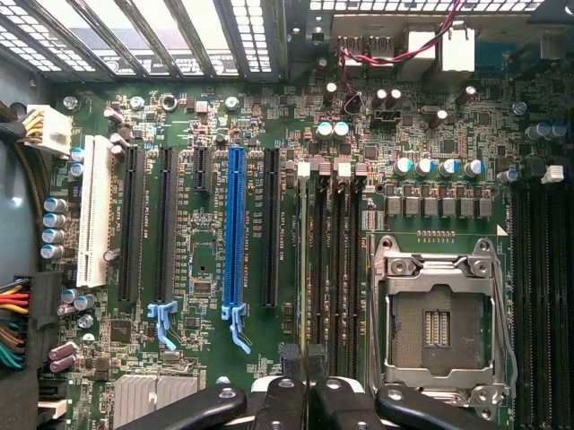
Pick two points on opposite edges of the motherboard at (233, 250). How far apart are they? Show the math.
Physical size: about 27.1 cm
Edges: (42, 251), (512, 249)
Apparent size = sqrt((512 - 42)^2 + (251 - 249)^2) = 470 px
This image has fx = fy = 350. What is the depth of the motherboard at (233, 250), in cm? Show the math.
Distance from the camera = focal length * physical size / apparent size = 350 * 27.1 / 470 = 20.2 cm
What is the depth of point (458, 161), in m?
0.21
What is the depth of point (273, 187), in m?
0.20
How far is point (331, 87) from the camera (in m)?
0.20
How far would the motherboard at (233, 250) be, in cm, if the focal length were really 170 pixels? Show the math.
Distance from the camera = focal length * physical size / apparent size = 170 * 27.1 / 470 = 9.8 cm
